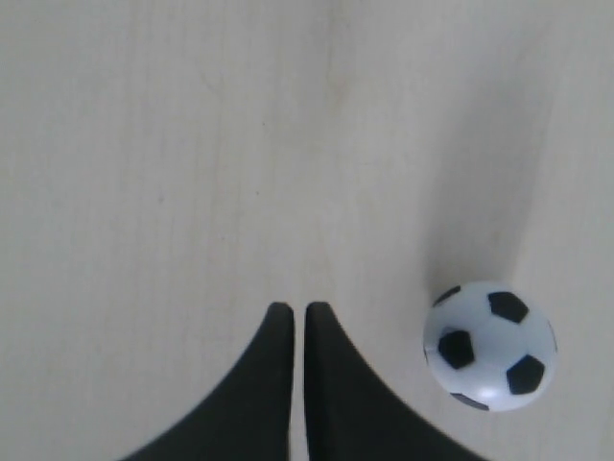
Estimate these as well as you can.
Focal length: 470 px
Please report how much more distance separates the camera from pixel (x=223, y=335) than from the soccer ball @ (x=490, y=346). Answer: 0.9 inches
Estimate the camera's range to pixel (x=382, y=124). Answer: 5.6 inches
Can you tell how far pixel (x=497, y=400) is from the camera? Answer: 4.7 inches
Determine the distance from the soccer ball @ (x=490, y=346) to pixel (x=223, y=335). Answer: 3.0 inches
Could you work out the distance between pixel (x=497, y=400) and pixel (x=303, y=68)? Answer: 4.0 inches
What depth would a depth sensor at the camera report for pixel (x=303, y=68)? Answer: 5.4 inches
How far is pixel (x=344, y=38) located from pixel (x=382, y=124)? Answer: 1.1 inches
